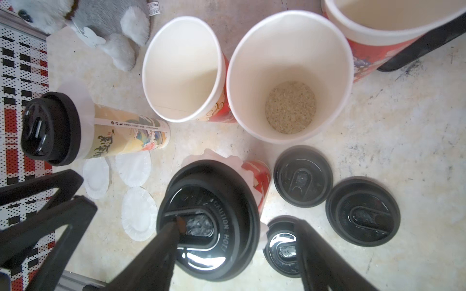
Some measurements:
<question>If I want the fingers aimed exactly at the husky plush at (x=104, y=22), how do I shift them without going forward? Write numbers in words.</question>
<answer>Left ten inches; up six inches.</answer>
<question>If I want the fingers aimed exactly at the cup at (x=185, y=66), how do I shift them without going forward? Write numbers in words.</question>
<answer>Left two inches; up three inches.</answer>
<question>how far in front of the tool tip is the black lid at (x=361, y=207), along the approach
Write numbers in words.</question>
<answer>Four inches.</answer>
